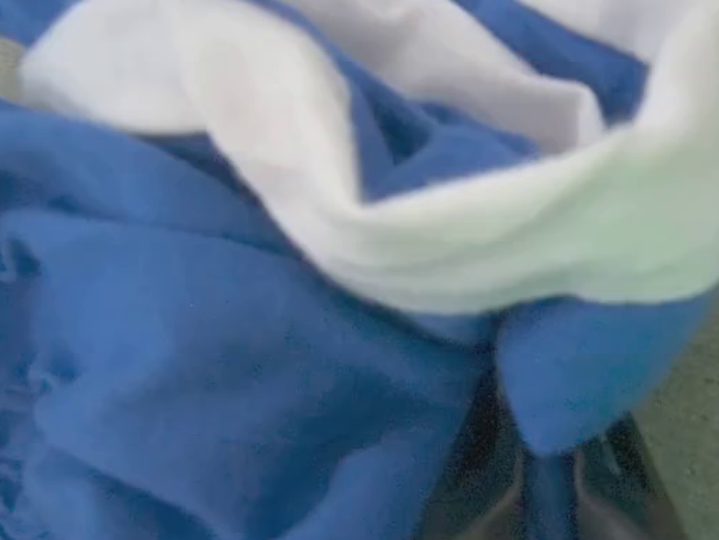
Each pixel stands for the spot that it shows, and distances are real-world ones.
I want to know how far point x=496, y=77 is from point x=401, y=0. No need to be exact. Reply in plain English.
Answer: Roughly 2 cm in a straight line.
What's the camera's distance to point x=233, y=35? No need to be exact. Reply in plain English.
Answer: Depth: 8 cm.
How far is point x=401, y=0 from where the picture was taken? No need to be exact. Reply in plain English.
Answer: The camera is 11 cm from point x=401, y=0.
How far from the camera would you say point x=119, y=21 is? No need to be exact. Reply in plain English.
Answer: About 9 cm.
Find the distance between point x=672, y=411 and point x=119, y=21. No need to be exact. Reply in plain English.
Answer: 9 cm
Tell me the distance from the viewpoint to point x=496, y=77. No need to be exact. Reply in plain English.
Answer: I'd estimate 10 cm.
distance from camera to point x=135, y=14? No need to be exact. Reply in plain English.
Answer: Its depth is about 9 cm.
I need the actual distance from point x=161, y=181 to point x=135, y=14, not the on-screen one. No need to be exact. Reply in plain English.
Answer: ~2 cm
